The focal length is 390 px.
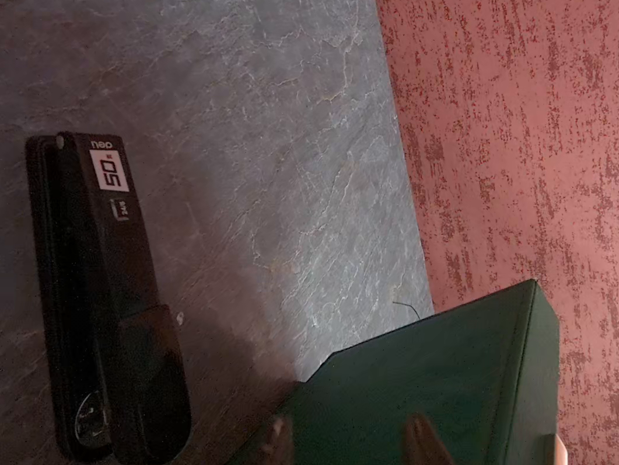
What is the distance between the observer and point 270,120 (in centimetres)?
34.6

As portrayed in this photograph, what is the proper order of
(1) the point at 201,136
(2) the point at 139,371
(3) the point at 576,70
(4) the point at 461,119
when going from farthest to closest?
(4) the point at 461,119, (3) the point at 576,70, (1) the point at 201,136, (2) the point at 139,371

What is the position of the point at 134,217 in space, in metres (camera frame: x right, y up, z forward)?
(-0.082, 0.008, 0.196)

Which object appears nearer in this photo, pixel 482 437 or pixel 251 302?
pixel 482 437

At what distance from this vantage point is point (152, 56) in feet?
0.837

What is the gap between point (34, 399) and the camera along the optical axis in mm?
200

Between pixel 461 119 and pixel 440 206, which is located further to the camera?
pixel 440 206

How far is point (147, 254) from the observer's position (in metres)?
0.197

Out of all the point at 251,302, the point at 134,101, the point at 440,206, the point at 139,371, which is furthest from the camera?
the point at 440,206

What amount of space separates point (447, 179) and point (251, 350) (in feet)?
1.558

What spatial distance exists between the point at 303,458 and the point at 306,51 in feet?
1.113

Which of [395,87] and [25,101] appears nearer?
[25,101]

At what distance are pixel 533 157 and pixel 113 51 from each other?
0.571 meters

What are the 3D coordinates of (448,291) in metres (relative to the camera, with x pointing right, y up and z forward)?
(0.271, -0.106, 0.743)

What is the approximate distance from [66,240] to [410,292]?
495mm

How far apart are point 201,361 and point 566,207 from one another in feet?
1.871

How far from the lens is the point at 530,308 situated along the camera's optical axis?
0.193 metres

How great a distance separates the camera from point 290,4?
37.9cm

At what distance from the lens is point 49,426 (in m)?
0.204

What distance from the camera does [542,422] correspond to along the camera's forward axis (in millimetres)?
148

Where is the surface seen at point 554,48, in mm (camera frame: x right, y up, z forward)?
(342, 239, 505)

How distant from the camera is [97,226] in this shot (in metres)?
0.183

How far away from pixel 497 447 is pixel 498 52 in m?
0.566
